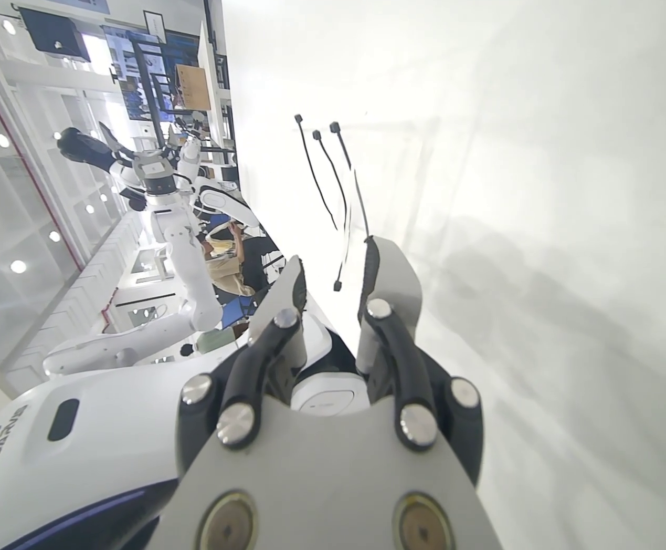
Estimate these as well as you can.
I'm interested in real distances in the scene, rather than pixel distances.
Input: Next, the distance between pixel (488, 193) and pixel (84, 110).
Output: 256.1 inches
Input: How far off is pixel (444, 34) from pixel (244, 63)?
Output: 19.2 inches
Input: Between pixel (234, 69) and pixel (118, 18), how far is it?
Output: 193.6 inches
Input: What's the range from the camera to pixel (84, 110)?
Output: 155.7 inches
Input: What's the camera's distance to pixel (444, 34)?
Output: 4.1 inches
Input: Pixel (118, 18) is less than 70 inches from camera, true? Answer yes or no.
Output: no
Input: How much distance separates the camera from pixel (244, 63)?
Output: 16.9 inches
